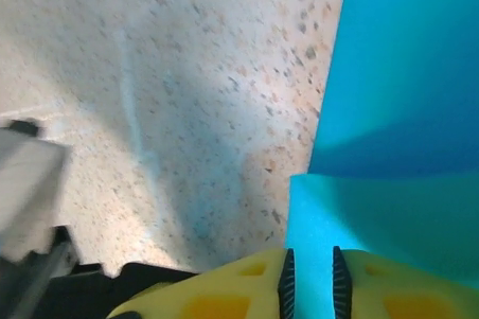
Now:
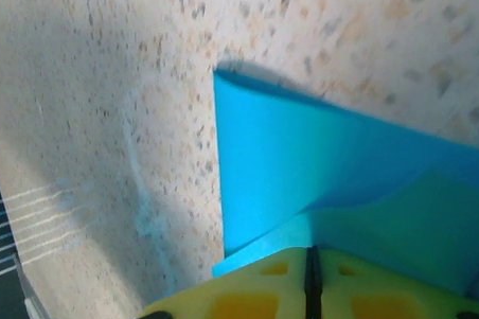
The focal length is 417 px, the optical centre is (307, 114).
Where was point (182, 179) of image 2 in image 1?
[265, 71]
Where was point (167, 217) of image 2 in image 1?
[232, 118]
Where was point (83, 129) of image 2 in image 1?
[124, 25]
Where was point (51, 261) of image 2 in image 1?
hidden
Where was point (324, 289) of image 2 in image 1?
on the gripper
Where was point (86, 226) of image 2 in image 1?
[108, 136]
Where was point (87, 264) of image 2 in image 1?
[102, 178]
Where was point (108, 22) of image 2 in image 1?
out of view
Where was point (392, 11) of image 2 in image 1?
out of view
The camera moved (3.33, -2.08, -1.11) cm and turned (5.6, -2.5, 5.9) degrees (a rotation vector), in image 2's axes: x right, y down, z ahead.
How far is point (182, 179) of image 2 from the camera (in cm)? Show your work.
Match in image 1: (265, 71)
Lens distortion: small
Corrected for the turn = (265, 71) rotated by (-5.6, 2.5, -5.9) degrees = (281, 115)
Parallax in x = 281 − 182 = 99 px
Pixels from centre = 281 − 307 = -26 px
Depth = (focal length × move right − pixels from centre × move ahead) / parallax = (417 × 3.33 − (-26) × (-1.11)) / 99 = (1388.61 − 28.86) / 99 = 1359.75 / 99 = 13.7 cm
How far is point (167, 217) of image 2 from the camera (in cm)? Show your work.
Match in image 1: (232, 118)
Lens distortion: small
Corrected for the turn = (232, 118) rotated by (-5.6, 2.5, -5.9) degrees = (253, 165)
Parallax in x = 253 − 167 = 86 px
Pixels from centre = 253 − 307 = -54 px
Depth = (focal length × move right − pixels from centre × move ahead) / parallax = (417 × 3.33 − (-54) × (-1.11)) / 86 = (1388.61 − 59.94) / 86 = 1328.67 / 86 = 15.4 cm
